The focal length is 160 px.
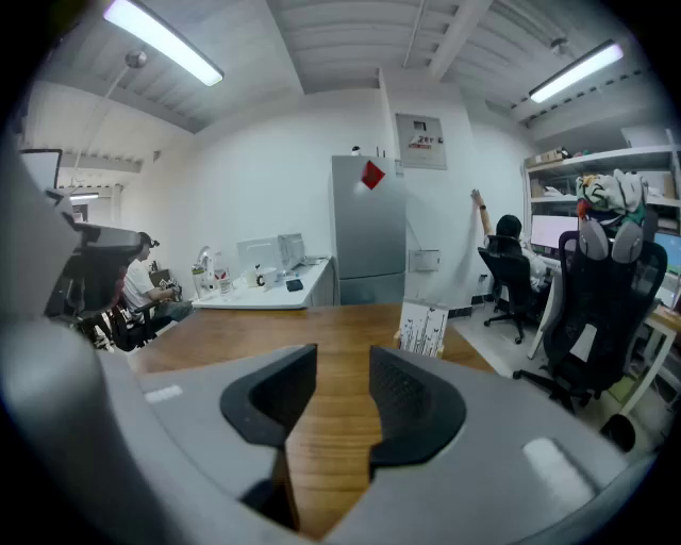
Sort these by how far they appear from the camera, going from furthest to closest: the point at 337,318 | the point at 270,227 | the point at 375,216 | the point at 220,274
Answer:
the point at 270,227, the point at 375,216, the point at 220,274, the point at 337,318

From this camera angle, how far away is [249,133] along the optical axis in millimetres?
1373

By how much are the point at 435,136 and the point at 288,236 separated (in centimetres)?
167.8

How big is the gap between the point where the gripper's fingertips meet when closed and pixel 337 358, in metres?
0.28

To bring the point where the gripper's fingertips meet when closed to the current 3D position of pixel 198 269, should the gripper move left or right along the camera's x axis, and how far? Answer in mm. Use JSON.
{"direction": "left", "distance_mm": 684}

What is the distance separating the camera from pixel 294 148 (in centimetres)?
140.5

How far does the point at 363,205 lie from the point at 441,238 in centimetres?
92.8

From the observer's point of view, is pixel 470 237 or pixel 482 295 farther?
pixel 482 295

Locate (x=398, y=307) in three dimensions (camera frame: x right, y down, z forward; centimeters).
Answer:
(19.9, 13.8, 55.0)

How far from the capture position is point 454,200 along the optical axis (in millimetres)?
1330

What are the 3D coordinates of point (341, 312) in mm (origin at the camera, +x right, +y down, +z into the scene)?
(-7, 155, 554)

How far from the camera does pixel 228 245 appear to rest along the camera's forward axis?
1681 mm

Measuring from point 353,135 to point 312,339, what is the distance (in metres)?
1.81

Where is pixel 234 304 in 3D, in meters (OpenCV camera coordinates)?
(-0.464, 0.156, 0.602)

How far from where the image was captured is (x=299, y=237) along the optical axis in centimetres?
124.9

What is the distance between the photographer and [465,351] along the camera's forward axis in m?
0.30

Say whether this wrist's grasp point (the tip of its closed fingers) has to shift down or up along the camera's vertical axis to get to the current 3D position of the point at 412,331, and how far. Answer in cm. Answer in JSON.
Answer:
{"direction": "down", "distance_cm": 7.4}

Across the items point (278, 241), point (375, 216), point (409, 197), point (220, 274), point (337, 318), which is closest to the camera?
point (337, 318)

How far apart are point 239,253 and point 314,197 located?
94.9 centimetres

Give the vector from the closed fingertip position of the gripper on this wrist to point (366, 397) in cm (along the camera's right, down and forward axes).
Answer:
(4.9, 17.6, 13.2)

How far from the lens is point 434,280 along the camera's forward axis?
1512 millimetres

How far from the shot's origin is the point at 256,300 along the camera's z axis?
63.0 cm

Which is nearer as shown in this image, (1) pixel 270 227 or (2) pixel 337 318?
(2) pixel 337 318

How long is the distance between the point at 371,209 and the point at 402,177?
338mm

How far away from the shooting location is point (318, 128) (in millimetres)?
1345

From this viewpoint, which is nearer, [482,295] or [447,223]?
[447,223]

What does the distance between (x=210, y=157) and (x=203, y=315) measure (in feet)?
7.07
